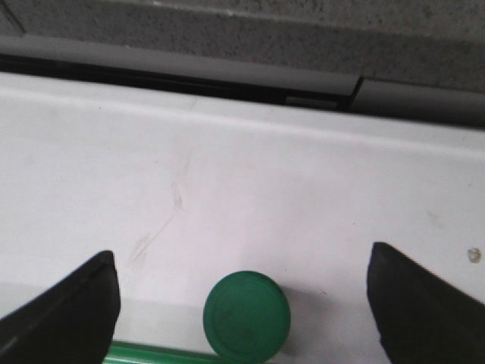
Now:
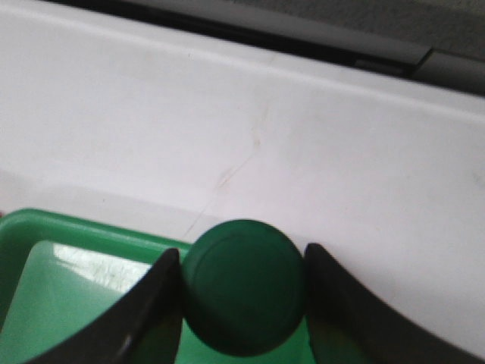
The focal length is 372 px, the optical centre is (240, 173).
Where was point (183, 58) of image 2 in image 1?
[92, 113]
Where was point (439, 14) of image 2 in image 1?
[349, 38]
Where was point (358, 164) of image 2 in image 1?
[296, 215]
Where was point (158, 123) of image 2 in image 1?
[63, 189]
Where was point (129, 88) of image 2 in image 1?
[31, 151]
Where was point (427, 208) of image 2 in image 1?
hidden
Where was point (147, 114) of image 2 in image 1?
[50, 179]
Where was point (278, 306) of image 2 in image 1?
moved
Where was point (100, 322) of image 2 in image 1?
on the gripper
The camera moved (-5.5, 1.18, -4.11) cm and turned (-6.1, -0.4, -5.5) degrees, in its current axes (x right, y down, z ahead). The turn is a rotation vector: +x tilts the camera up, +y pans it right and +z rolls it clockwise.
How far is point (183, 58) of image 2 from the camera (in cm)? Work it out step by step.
In image 1: (92, 113)
Lens distortion: small
Without the rotation = (92, 113) rotated by (6.1, 0.4, 5.5) degrees = (100, 58)
Shift in x = 100 − 183 = -83 px
Pixels from centre = 100 − 240 = -140 px
Depth = (focal length × move right − pixels from centre × move ahead) / shift = (372 × (-5.5) − (-140) × (-4.11)) / (-83) = (-2046 − 575.4) / (-83) = -2621.4 / (-83) = 31.6 cm
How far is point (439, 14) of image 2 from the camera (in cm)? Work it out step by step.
In image 1: (349, 38)
Lens distortion: small
Without the rotation = (349, 38) rotated by (6.1, 0.4, 5.5) degrees = (372, 3)
Shift in x = 372 − 439 = -67 px
Pixels from centre = 372 − 240 = 132 px
Depth = (focal length × move right − pixels from centre × move ahead) / shift = (372 × (-5.5) − 132 × (-4.11)) / (-67) = (-2046 − (-542.52)) / (-67) = -1503.48 / (-67) = 22.4 cm
